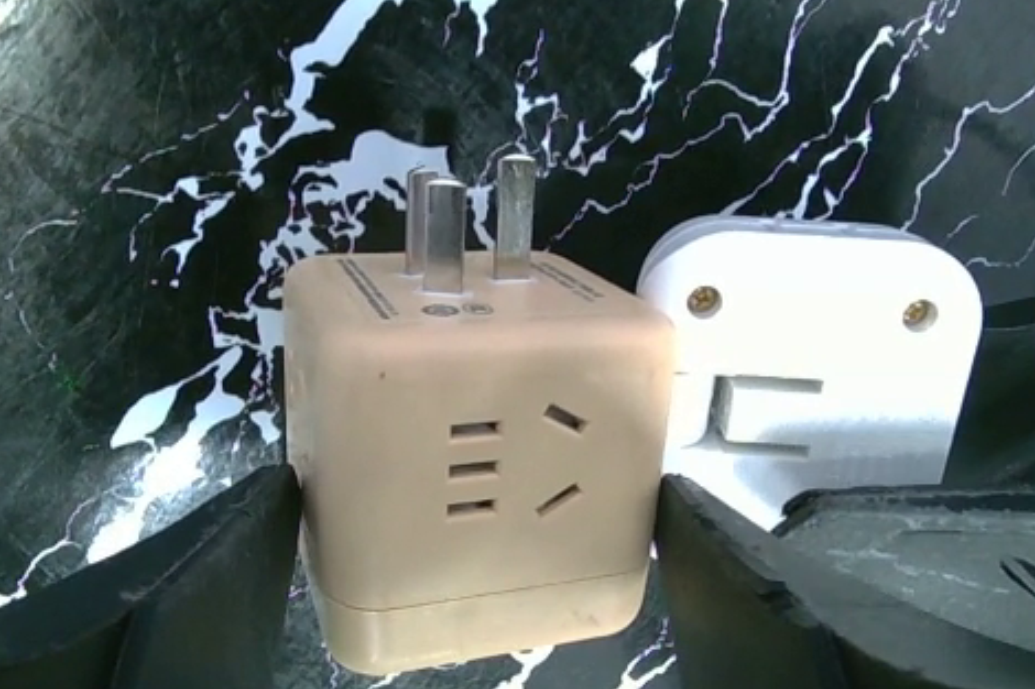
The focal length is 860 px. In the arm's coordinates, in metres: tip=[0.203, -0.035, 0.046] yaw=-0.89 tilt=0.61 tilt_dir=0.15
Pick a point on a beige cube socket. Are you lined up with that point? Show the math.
Beige cube socket: at (465, 447)
Going straight down, the gripper lands at: (478, 500)
Offset right in the picture: about -0.008 m
Offset up in the picture: about 0.018 m
Picture right, in the arm's axes = (cos(yaw), sin(yaw)) = (cos(-0.89), sin(-0.89)) = (0.629, -0.777)
Picture up, in the arm's axes = (-sin(yaw), cos(yaw)) = (0.777, 0.629)
Move = offset right * picture right + offset up * picture up = -0.008 * (0.629, -0.777) + 0.018 * (0.777, 0.629) = (0.009, 0.018) m
New position = tip + move = (0.203, -0.035) + (0.009, 0.018) = (0.212, -0.017) m
Length of the move = sqrt(0.009^2 + 0.018^2) = 0.02012 m
Lined up (within 0.02 m)? 0.02012 >= 0.02, so no
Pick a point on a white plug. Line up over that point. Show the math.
White plug: at (818, 381)
Going straight down, the gripper lands at: (478, 500)
Offset right in the picture: about 0.061 m
Offset up in the picture: about 0.019 m
Picture right, in the arm's axes = (cos(yaw), sin(yaw)) = (cos(-0.89), sin(-0.89)) = (0.629, -0.777)
Picture up, in the arm's axes = (-sin(yaw), cos(yaw)) = (0.777, 0.629)
Move = offset right * picture right + offset up * picture up = 0.061 * (0.629, -0.777) + 0.019 * (0.777, 0.629) = (0.053, -0.035) m
New position = tip + move = (0.203, -0.035) + (0.053, -0.035) = (0.256, -0.070) m
Length of the move = sqrt(0.053^2 + (-0.035)^2) = 0.064 m
Lined up before the move (within 0.02 m)? 0.064 >= 0.02, so no
